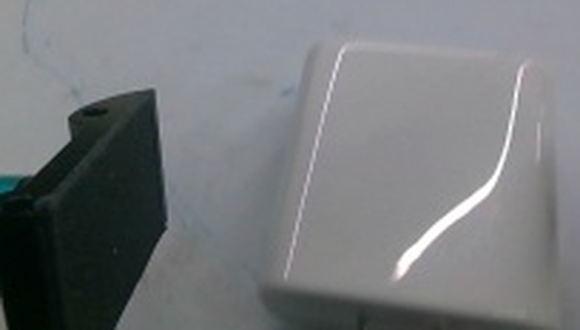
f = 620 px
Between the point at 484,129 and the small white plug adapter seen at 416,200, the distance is 1.8cm.
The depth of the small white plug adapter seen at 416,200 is 9.8cm.
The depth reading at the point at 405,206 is 9.8cm.
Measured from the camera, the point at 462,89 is 10.7cm away.
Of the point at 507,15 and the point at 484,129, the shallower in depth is the point at 484,129.
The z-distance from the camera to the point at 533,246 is 9.4cm.
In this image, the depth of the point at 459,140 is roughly 10.2cm.
